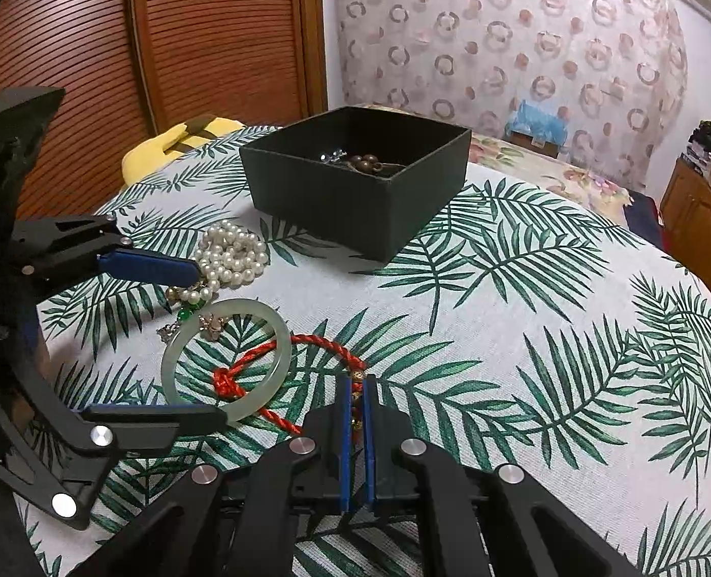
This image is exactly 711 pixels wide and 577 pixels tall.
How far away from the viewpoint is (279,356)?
14.1 centimetres

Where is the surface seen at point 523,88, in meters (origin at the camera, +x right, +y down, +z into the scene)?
(1.005, -1.233, 1.409)

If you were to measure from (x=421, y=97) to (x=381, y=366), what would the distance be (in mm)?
2143

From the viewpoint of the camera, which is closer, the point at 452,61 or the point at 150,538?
the point at 150,538

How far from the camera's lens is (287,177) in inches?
7.49

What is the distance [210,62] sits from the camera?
2.434ft

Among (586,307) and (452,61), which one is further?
(452,61)

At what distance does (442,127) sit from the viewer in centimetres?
22.3

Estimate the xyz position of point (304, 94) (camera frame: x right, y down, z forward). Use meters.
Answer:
(-0.224, -0.871, 1.195)

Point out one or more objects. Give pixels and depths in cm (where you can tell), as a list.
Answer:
- black box (359, 205): 16.7 cm
- louvered wooden door (103, 42)
- pale green jade bangle (176, 355)
- pearl necklace (229, 252)
- yellow cushion (176, 142): 60.2 cm
- red braided cord bracelet (327, 343)

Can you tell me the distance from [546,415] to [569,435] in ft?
0.05

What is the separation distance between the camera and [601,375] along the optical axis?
0.408 feet

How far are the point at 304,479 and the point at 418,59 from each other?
87.15 inches

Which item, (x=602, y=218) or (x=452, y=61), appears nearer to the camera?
(x=602, y=218)

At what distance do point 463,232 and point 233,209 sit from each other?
0.608 feet

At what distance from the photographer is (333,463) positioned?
0.241 ft

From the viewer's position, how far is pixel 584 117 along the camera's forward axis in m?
1.29

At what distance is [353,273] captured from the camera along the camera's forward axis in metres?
0.18
